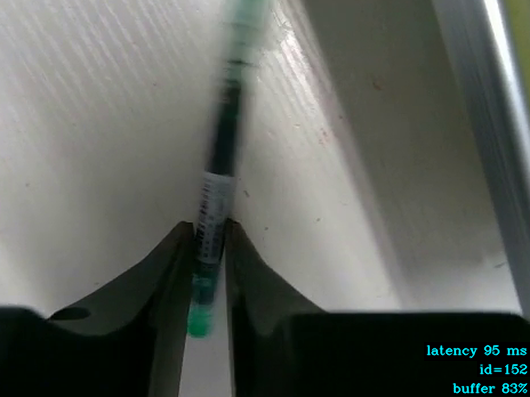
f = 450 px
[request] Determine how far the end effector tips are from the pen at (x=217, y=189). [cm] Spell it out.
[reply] Two centimetres
